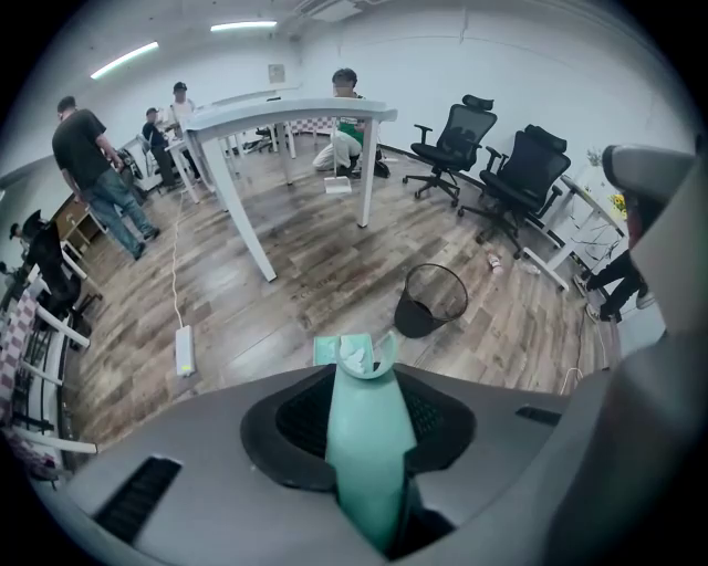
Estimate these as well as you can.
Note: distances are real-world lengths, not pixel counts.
**Question:** Determine the distance from the spot at (289, 283) to the spot at (404, 312). Tell me briefly.
**Answer:** About 0.595 m, straight-line.

**Question:** Is it the spot at (489, 237) or the spot at (404, 312) that's closer to the camera? Tell me briefly.
**Answer:** The spot at (404, 312), by the look of it.

**Question:** Relative to the spot at (289, 283), how far back does the spot at (495, 175) sit? Answer in a sentence.
**Answer:** The spot at (495, 175) sits 0.135 m further back.

**Question:** Between the spot at (389, 313) and the spot at (299, 170), which is at greater depth? Answer in a sentence.
**Answer:** It's the spot at (299, 170).

